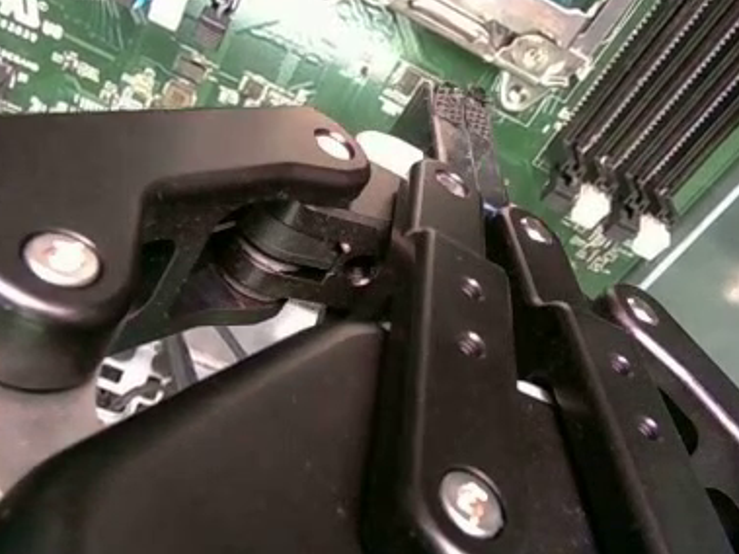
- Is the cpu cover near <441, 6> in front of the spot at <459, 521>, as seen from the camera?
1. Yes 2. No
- 2. No
